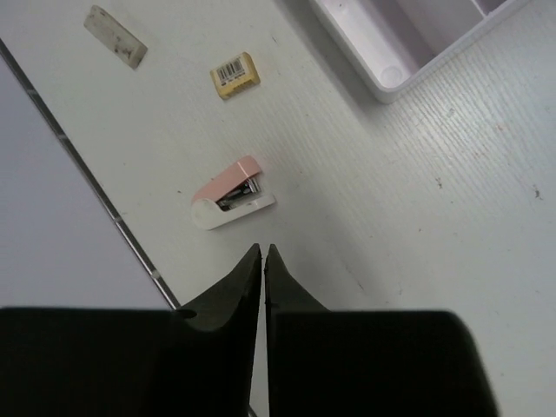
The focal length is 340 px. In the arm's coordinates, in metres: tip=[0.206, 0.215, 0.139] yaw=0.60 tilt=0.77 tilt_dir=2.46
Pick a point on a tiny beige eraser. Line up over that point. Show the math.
Tiny beige eraser: at (105, 28)
Where the gripper would land: (312, 210)
Error right in the picture ≈ -0.174 m
Error up in the picture ≈ 0.146 m
Picture right, in the arm's axes = (cos(yaw), sin(yaw)) = (cos(0.60), sin(0.60)) = (0.825, 0.565)
Picture up, in the arm's axes = (-sin(yaw), cos(yaw)) = (-0.565, 0.825)
Move = error right * picture right + error up * picture up = -0.174 * (0.825, 0.565) + 0.146 * (-0.565, 0.825) = (-0.226, 0.022) m
New position = tip + move = (0.206, 0.215) + (-0.226, 0.022) = (-0.020, 0.237) m
Length of the move = sqrt((-0.226)^2 + 0.022^2) = 0.227 m
Already lined up (within 0.02 m)? 0.227 >= 0.02, so no
